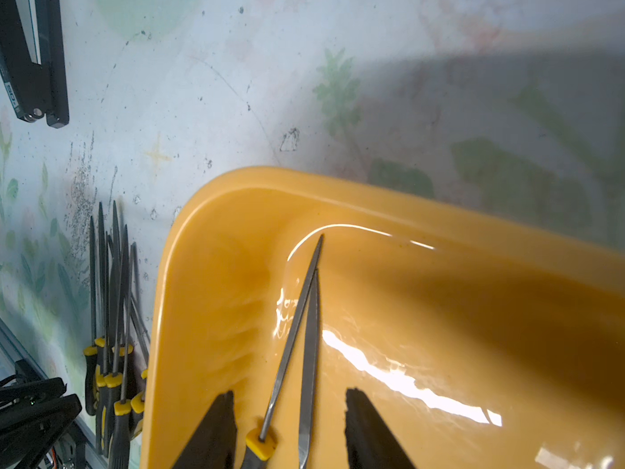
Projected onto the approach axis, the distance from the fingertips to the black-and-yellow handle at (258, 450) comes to 3.4 centimetres.
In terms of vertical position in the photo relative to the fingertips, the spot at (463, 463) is further down.
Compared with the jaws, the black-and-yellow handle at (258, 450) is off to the left.
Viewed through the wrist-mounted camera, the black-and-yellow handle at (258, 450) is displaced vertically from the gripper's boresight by 8.4 centimetres down.
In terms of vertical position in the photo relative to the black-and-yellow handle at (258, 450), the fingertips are further up.
